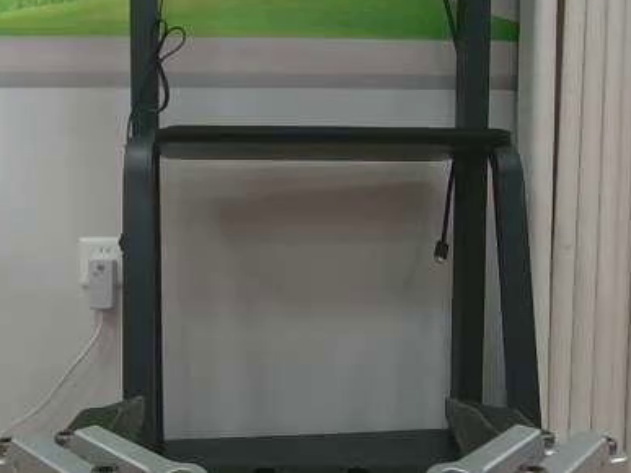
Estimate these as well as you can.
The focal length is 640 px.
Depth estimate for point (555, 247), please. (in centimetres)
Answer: About 105.6 centimetres.
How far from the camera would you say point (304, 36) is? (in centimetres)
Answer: About 112.4 centimetres.
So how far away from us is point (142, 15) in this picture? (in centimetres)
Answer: About 94.7 centimetres.
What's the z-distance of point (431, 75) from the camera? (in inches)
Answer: About 45.7 inches.
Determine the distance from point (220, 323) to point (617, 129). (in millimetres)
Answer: About 725 millimetres.
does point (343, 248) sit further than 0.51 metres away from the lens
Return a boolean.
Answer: True
